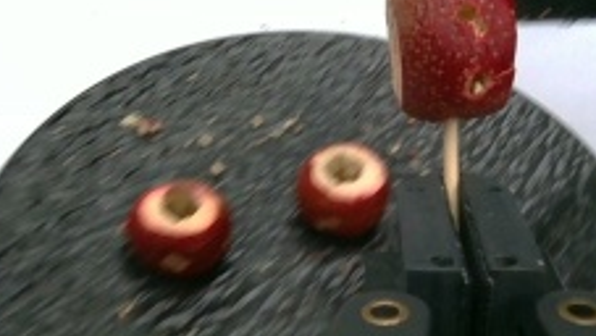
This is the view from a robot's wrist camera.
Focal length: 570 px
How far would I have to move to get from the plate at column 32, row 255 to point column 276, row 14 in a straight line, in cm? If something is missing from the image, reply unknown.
approx. 18.4 centimetres
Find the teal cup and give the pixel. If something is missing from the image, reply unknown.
unknown
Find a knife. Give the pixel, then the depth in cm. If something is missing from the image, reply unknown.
unknown
